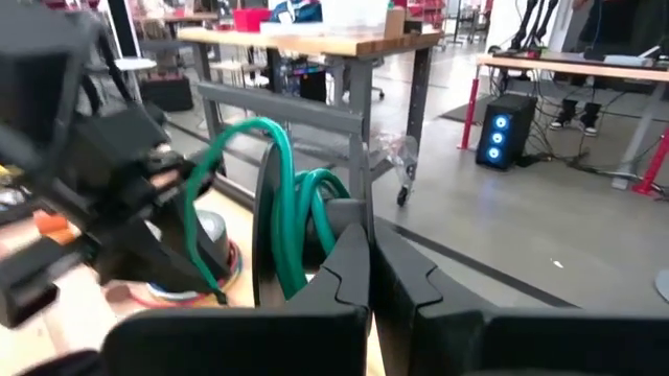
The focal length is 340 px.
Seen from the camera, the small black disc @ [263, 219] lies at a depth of 0.11m.
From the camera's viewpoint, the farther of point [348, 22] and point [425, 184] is point [425, 184].
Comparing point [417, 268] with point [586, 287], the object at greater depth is point [586, 287].
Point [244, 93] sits 1.89m from the camera.
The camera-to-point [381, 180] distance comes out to 2.42m.
